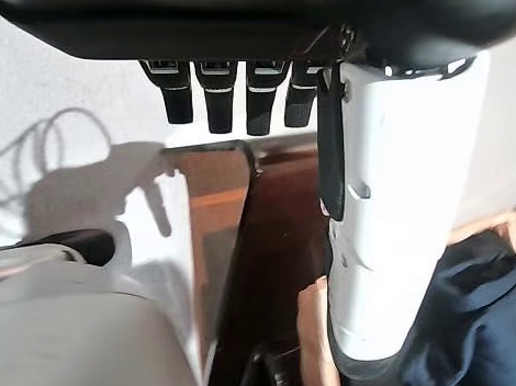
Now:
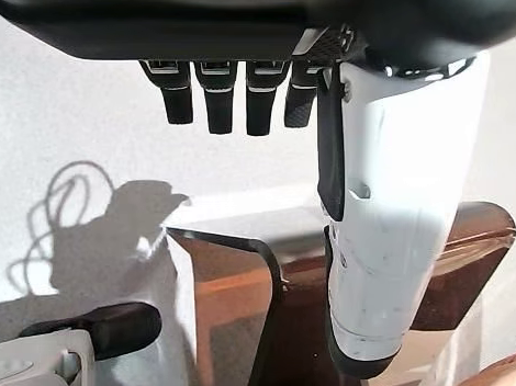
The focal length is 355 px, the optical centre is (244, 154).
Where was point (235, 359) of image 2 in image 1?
[225, 259]
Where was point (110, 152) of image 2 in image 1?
[105, 79]
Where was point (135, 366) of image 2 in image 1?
[139, 264]
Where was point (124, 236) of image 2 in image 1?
[123, 156]
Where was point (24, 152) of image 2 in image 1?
[23, 78]
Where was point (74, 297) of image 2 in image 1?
[82, 208]
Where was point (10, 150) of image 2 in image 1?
[9, 76]
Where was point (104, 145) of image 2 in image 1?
[99, 71]
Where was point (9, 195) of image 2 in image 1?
[14, 118]
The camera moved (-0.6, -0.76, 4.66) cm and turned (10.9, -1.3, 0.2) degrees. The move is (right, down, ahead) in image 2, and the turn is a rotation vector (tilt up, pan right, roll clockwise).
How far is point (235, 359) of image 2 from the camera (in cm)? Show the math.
Same point in image 1: (225, 259)
Lens distortion: small
Without the rotation = (225, 259) rotated by (-10.9, 1.3, -0.2) degrees = (232, 338)
Parallax in y = 338 - 359 = -21 px
Pixels from centre = 338 - 154 = 184 px
Depth = (focal length * move down - pixels from centre * move ahead) / parallax = (355 * (-0.76) - 184 * 4.66) / (-21) = (-269.8 - 857.44) / (-21) = -1127.24 / (-21) = 53.7 cm
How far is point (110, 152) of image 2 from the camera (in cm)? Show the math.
Same point in image 1: (105, 79)
Lens distortion: small
Without the rotation = (105, 79) rotated by (-10.9, 1.3, -0.2) degrees = (117, 148)
Parallax in x = 117 - 110 = 7 px, too small to triangulate
Depth ≈ 56.9 cm
